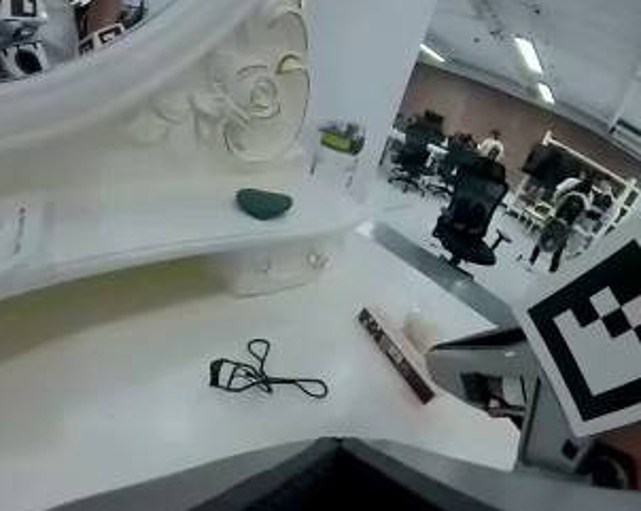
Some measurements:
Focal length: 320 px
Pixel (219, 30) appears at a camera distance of two hundred sixty-two millimetres.
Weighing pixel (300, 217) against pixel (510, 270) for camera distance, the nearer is pixel (300, 217).
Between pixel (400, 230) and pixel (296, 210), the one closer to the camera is pixel (296, 210).
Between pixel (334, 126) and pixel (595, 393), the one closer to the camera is pixel (595, 393).
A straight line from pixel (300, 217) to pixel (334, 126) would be one hundred ninety-six millimetres long.
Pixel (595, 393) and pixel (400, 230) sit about three thousand one hundred twenty-five millimetres from each other.
